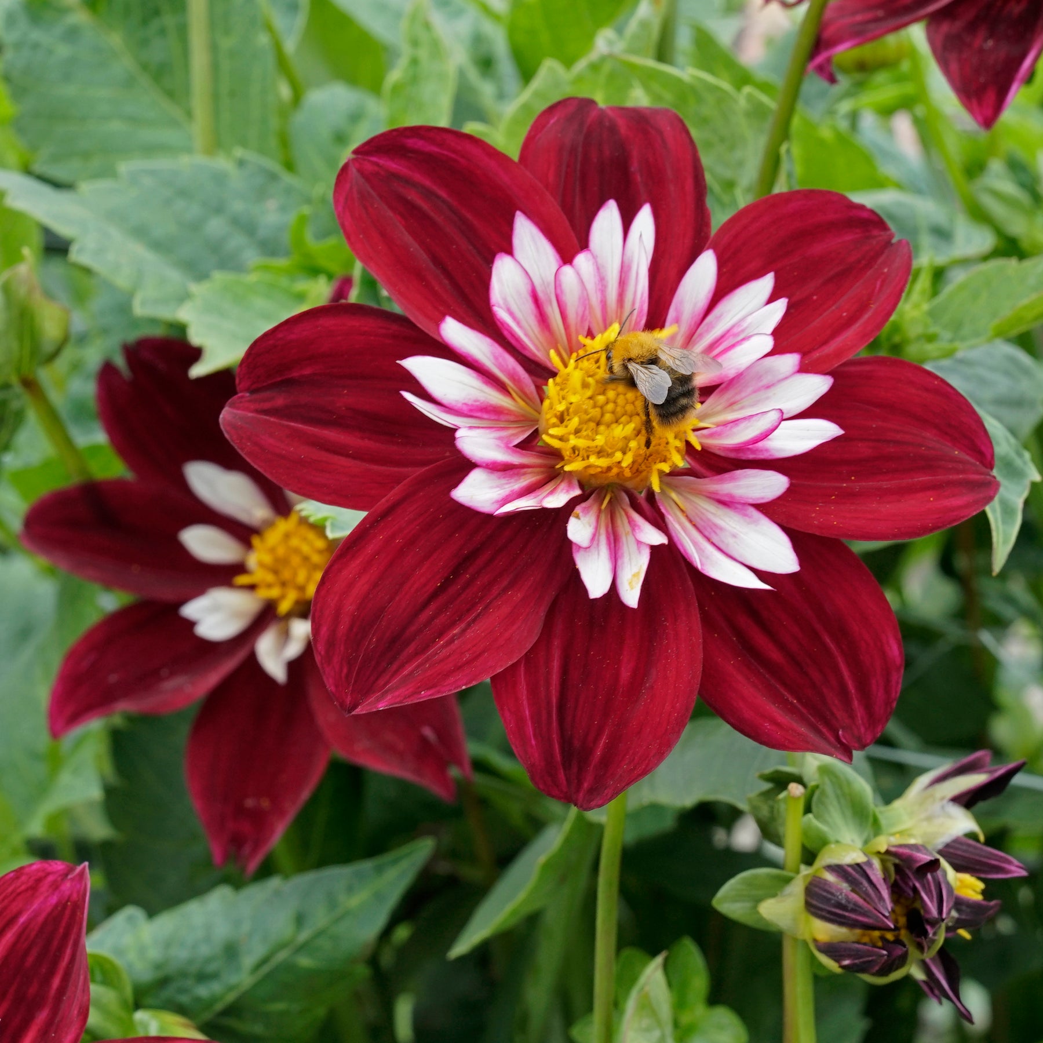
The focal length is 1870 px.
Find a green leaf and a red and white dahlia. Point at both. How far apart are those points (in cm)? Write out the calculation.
Green leaf: at (530, 881), depth ≈ 25.9 cm
Red and white dahlia: at (593, 458), depth ≈ 24.5 cm
Offset in the image plane ≈ 5.9 cm
Depth offset = 25.9 − 24.5 = 1.4 cm
Straight-line distance = √(offset in the image plane² + depth offset²) = √(5.9² + 1.4²) = 6.1 cm
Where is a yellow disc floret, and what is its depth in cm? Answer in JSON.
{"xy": [606, 422], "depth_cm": 24.8}
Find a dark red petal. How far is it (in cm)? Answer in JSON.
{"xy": [433, 594], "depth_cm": 22.7}
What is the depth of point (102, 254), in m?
0.291
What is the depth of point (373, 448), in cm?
23.3
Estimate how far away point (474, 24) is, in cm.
34.6
